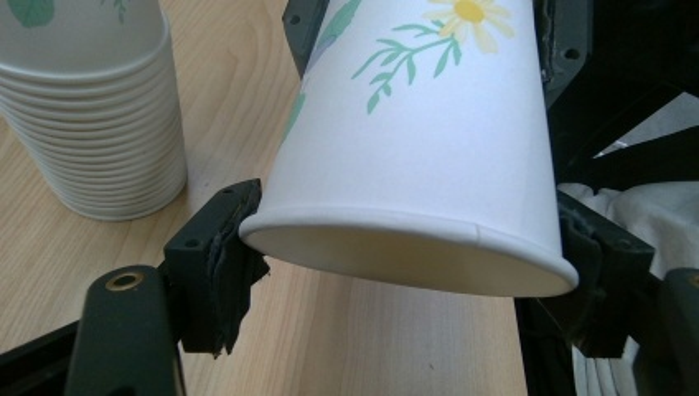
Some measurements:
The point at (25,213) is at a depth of 19.4 cm.
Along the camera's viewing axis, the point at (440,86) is 6.4 cm out.
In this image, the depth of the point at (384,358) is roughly 20.3 cm.
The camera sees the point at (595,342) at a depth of 7.6 cm.
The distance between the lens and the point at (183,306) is 7.2 cm.
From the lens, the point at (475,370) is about 21.4 cm away.
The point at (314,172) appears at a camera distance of 6.4 cm.
